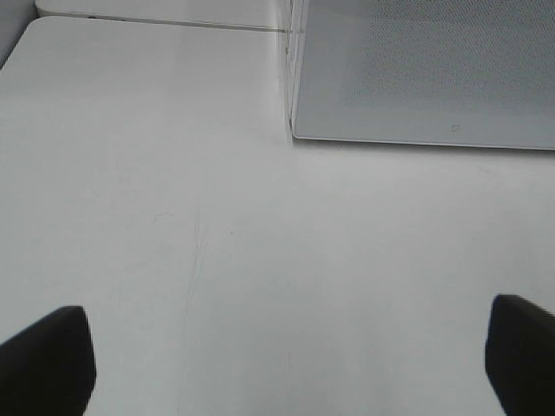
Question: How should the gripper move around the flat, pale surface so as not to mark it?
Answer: Keep the fingertips just clear of the surface and avoid dragging them across it.

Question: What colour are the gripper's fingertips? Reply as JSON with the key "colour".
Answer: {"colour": "black"}

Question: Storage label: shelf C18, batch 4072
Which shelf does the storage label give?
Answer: The label gives shelf C18.

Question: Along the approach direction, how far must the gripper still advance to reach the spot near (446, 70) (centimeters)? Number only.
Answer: 38.9

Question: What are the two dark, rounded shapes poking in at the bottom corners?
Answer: Gripper fingertips

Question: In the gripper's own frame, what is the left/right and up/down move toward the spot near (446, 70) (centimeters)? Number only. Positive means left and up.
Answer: [-15.1, +3.5]

